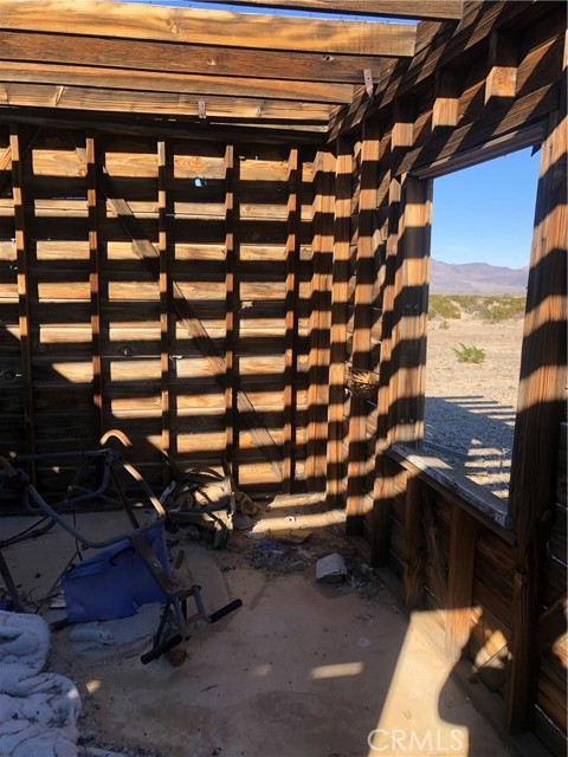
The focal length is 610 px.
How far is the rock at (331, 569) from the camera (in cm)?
298.9
